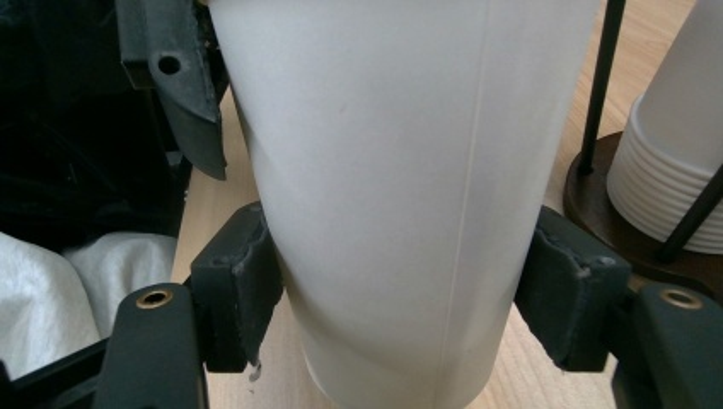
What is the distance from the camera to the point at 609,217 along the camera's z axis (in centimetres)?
19.7

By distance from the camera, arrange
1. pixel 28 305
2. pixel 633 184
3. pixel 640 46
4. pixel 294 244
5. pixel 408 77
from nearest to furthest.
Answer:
pixel 408 77 → pixel 294 244 → pixel 633 184 → pixel 28 305 → pixel 640 46

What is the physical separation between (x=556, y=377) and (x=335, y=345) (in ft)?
0.438

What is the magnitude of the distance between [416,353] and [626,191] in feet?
0.554

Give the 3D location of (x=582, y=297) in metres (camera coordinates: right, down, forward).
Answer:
(0.040, 0.017, 0.067)

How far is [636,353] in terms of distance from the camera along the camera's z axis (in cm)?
6.2

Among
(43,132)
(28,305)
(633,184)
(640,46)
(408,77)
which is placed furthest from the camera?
(640,46)

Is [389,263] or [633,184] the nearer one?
[389,263]

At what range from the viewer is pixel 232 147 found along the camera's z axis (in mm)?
343

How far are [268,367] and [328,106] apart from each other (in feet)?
0.611

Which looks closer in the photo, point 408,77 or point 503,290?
point 408,77

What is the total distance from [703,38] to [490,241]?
14.1 cm

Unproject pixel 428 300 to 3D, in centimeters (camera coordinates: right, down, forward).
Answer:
(1.3, 1.8, 6.8)

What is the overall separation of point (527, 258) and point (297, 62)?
6.5 centimetres

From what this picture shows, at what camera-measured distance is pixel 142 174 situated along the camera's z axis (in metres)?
0.326

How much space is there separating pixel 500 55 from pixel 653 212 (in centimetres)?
17.9

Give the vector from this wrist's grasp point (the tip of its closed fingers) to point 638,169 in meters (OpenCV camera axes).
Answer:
(0.122, -0.023, 0.061)

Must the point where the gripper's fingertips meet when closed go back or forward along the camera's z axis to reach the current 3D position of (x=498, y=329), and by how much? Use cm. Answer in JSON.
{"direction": "back", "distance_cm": 2.8}

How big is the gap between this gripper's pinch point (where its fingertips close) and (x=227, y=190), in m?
0.226

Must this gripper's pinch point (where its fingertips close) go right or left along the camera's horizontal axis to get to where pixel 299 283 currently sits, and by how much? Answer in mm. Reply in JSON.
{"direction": "left", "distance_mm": 22}

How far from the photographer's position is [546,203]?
0.225 meters

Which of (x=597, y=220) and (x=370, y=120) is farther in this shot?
(x=597, y=220)

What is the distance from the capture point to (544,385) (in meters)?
0.163

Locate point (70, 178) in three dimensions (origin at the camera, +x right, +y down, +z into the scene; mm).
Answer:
(-232, -21, 294)

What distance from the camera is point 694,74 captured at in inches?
5.46

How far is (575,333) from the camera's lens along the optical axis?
69mm

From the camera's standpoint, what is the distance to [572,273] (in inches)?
2.71
